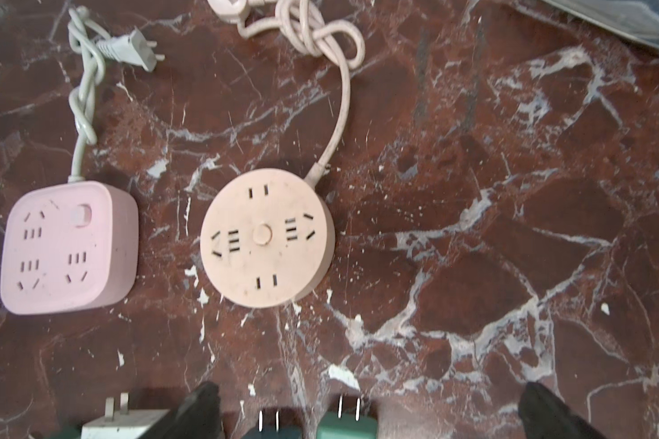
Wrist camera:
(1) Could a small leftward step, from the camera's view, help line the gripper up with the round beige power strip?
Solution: Yes.
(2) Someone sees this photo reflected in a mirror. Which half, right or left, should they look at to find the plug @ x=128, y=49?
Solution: Right.
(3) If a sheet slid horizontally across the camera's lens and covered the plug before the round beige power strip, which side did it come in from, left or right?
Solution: Left.
